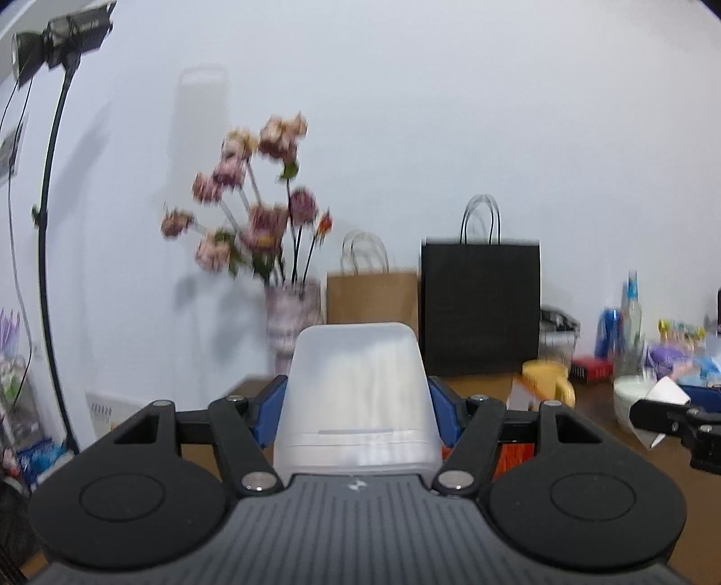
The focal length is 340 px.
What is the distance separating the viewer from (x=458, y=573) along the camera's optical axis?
3.6 cm

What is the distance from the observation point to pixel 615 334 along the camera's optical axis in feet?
2.227

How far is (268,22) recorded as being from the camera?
0.733 metres

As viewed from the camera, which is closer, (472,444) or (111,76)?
(472,444)

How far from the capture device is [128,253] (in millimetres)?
857

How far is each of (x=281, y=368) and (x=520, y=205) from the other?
2.244 feet

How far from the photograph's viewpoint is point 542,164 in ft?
2.334

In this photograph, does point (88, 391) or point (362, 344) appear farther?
point (88, 391)

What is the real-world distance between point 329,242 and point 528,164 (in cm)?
53.8

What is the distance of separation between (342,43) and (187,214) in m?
0.616

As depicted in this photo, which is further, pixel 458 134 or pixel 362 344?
pixel 458 134

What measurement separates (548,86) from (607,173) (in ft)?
0.957

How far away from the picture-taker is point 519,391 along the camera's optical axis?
0.543 meters

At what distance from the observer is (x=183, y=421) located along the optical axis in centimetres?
8.8

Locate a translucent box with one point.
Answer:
[358,396]

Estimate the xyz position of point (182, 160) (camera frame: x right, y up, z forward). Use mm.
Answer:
(-503, 399, 808)

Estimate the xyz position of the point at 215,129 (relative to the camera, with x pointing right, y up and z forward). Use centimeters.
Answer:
(-39.8, 47.3, 78.9)

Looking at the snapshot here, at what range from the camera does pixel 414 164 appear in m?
0.748
